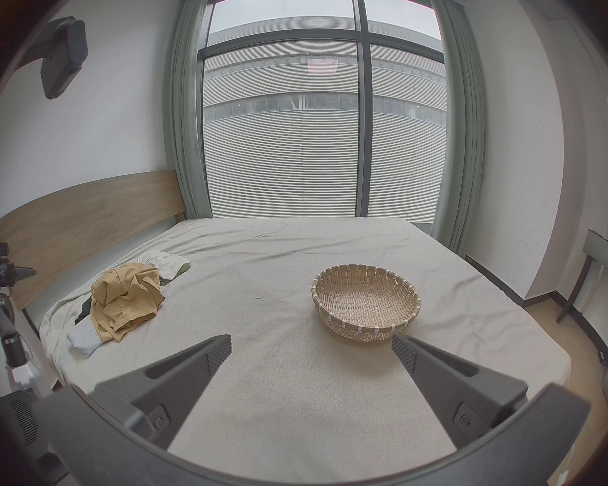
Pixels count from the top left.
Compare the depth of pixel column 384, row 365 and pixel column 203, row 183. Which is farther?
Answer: pixel column 203, row 183
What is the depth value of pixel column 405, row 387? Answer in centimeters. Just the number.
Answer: 23.0
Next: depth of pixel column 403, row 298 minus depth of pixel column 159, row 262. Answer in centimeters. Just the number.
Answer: -22.1
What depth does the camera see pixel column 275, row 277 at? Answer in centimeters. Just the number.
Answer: 60.8
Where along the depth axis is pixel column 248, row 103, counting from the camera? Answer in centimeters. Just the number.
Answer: 120.7
